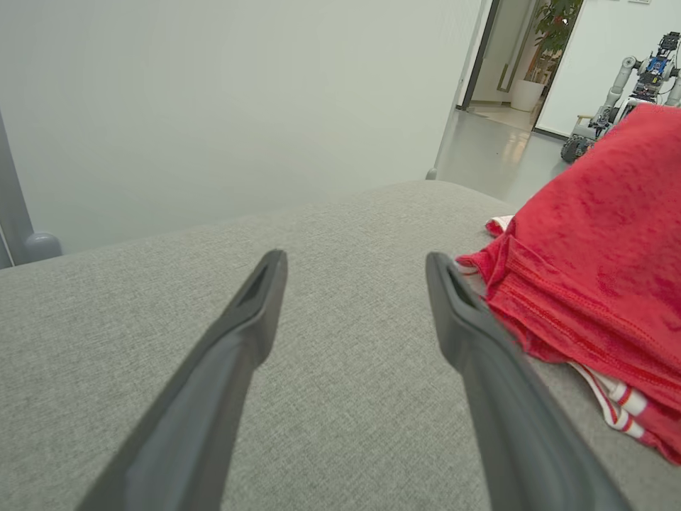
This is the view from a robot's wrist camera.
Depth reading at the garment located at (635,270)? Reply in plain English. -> The camera depth at the garment located at (635,270) is 22.9 cm.
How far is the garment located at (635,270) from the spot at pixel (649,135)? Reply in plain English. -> Going straight from the garment located at (635,270) to the spot at pixel (649,135) covers 10.0 cm.
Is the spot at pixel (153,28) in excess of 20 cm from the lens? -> yes
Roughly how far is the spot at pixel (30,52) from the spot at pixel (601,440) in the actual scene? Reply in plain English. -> Measured in 3D, the distance from the spot at pixel (30,52) to the spot at pixel (601,440) is 66.1 cm.
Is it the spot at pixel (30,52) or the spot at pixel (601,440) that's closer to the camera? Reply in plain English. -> Of the spot at pixel (30,52) and the spot at pixel (601,440), the shallower in depth is the spot at pixel (601,440).
